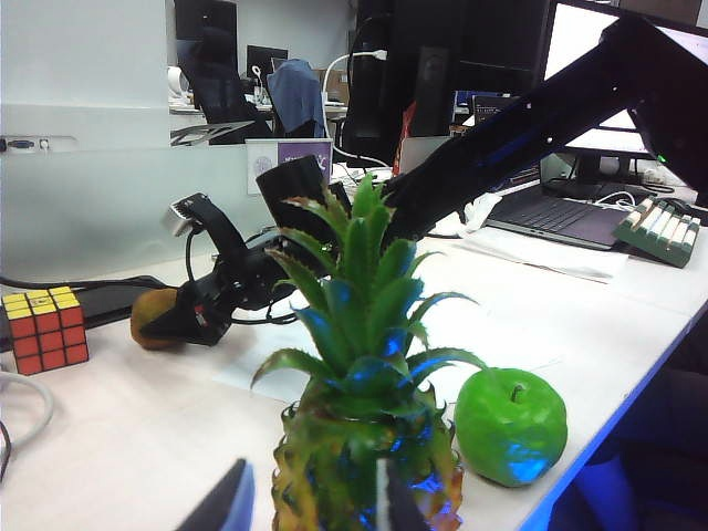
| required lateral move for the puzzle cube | left |
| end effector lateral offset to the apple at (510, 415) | right by 105 millimetres |
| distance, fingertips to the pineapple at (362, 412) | 132 millimetres |
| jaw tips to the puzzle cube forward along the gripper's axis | 297 millimetres |
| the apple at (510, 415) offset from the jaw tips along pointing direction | 182 millimetres |
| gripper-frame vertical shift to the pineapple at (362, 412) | down by 86 millimetres |
